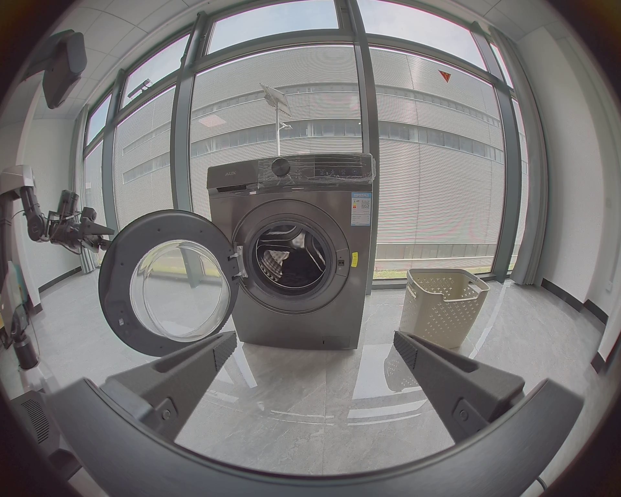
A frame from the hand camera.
(1) How far apart are point 414,129 and point 352,103 in real space, point to point? Round it. Tell me briefly.
Solution: Best guess: 47 centimeters.
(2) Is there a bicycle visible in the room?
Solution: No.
(3) Work out how far the basket seen at 443,305 is from the machine seen at 297,193. Round it. Tell me briefly.
Solution: Straight line: 72 centimeters.
(4) In this picture, how far from the camera is the basket seen at 443,305? Round it. Tell me briefly.
Solution: The depth is 56 centimeters.
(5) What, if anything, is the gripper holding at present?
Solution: Nothing.
(6) What's the z-distance of the machine seen at 297,193 from the camera? Round it. Tell me briefly.
Solution: The depth is 53 centimeters.
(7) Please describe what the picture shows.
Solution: A wide-angle view past two dark gripper fingers shows a dark grey front-loading washing machine with its round door open, a light-coloured basket beside it, part of a robot arm on the left, and tall windows behind.
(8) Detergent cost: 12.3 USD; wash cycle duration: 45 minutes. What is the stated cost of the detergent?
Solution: The stated cost of the detergent is 12.3 USD.
